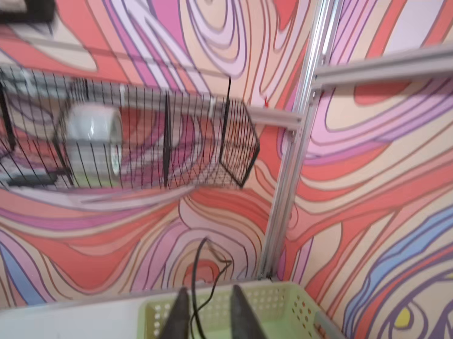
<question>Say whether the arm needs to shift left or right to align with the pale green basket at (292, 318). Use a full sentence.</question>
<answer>To center on the pale green basket, the arm must translate right.</answer>
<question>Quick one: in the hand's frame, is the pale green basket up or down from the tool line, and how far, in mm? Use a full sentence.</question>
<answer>Seen from the wrist camera, the pale green basket sits off the gripper axis vertically, at 308 millimetres down.</answer>
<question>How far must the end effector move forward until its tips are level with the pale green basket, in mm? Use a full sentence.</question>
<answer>Measured along the approach axis, the fingertips are short of the pale green basket by 172 millimetres.</answer>
